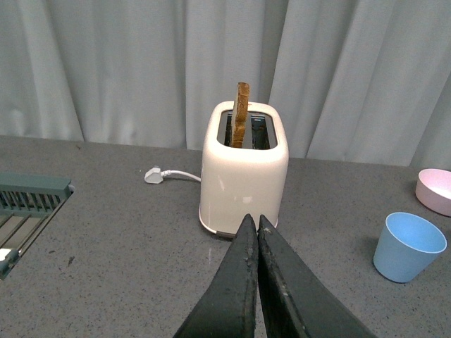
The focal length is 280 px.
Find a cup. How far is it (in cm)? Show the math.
Pixel: (397, 262)
Endpoints: (378, 270), (427, 221)
Size in the image = √((427 − 378)² + (270 − 221)²) = 69 px
Real size ≈ 10.3 cm
Depth = focal length × real size / size in the image = 280 × 10.3 / 69 = 41.8 cm
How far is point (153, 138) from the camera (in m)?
0.721
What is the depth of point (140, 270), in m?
0.411
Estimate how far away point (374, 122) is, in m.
0.652
